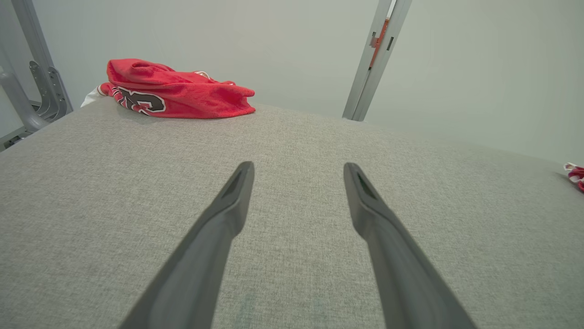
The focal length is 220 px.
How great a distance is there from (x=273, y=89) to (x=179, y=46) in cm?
29.7

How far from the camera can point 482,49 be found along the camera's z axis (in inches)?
23.39

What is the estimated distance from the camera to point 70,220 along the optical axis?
17.3 centimetres

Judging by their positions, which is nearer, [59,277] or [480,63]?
[59,277]

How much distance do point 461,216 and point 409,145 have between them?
154mm

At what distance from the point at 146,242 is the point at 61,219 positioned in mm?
77

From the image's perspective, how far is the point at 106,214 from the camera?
182 mm

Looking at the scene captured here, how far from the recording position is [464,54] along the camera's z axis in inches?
23.80

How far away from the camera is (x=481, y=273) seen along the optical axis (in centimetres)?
19.3

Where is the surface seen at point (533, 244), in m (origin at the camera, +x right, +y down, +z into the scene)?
(0.268, 0.098, 0.229)

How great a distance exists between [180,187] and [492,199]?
0.378m

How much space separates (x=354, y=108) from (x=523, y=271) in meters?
0.584

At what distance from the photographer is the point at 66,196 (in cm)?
18.9

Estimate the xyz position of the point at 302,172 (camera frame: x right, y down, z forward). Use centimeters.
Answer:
(1.3, 1.9, 25.9)

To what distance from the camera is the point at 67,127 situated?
27.7 cm

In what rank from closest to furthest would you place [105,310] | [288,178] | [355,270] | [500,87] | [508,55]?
[105,310] < [355,270] < [288,178] < [508,55] < [500,87]

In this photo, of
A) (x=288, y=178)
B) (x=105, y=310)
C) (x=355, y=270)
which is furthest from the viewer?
(x=288, y=178)

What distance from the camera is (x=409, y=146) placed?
0.365 metres

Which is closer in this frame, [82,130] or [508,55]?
[82,130]

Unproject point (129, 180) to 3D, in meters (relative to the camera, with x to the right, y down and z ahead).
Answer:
(-0.158, 0.024, 0.213)

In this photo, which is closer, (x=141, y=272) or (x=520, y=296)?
(x=141, y=272)

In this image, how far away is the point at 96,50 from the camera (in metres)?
0.652

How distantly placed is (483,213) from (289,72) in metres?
0.570
